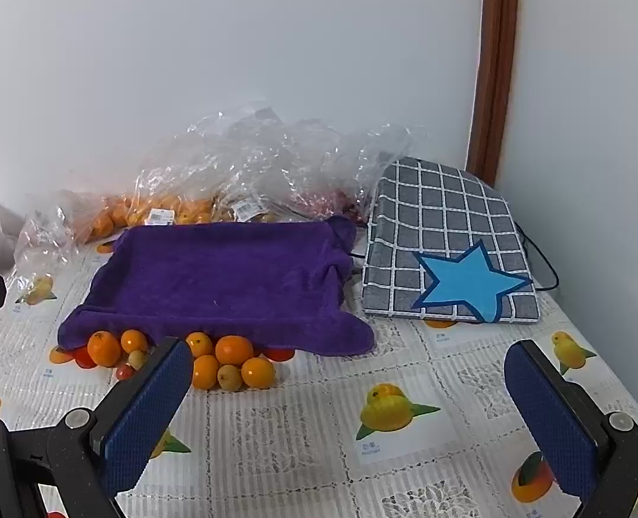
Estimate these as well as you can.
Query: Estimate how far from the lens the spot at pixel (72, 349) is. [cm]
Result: 38.7
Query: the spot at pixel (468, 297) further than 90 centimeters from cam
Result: no
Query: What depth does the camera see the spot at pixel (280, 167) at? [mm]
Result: 617
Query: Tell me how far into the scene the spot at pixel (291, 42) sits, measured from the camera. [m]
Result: 0.574
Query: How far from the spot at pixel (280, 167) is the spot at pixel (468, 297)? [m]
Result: 0.376
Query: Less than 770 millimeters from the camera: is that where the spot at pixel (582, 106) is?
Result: yes
